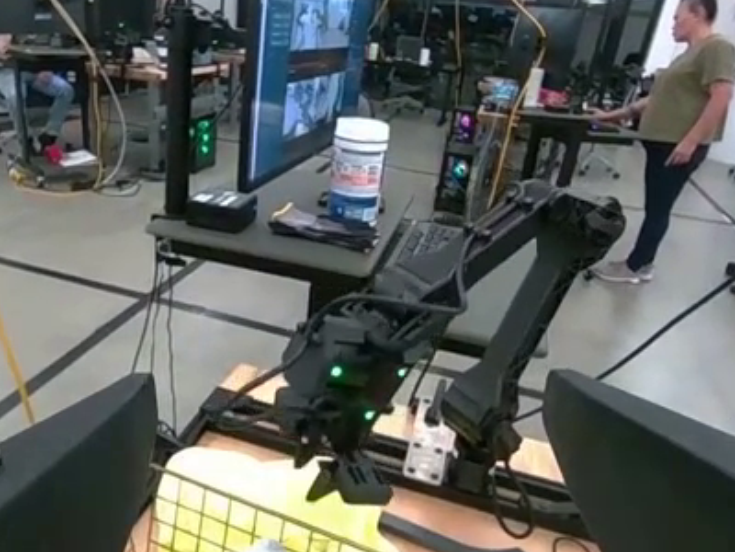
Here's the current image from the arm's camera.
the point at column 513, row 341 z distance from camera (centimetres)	73.6
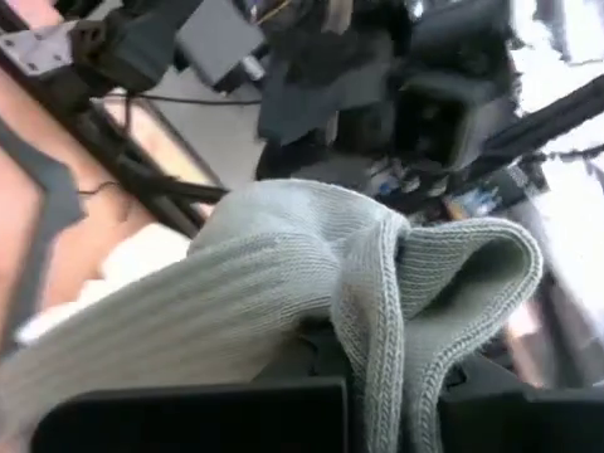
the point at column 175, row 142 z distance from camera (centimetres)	72.8
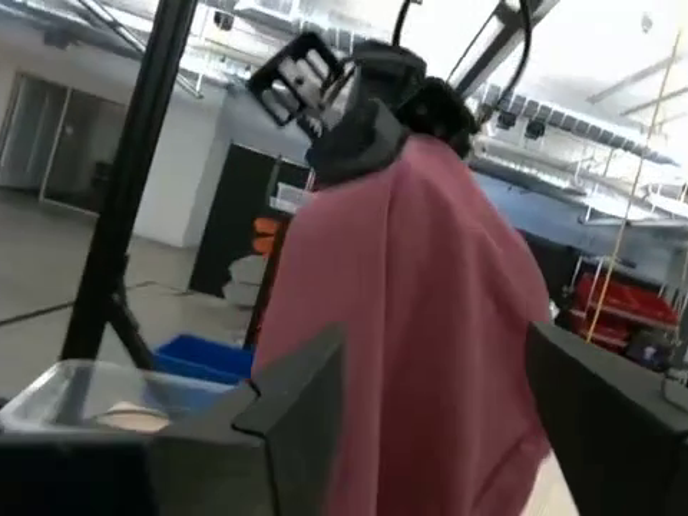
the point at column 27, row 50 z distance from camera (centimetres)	512.2
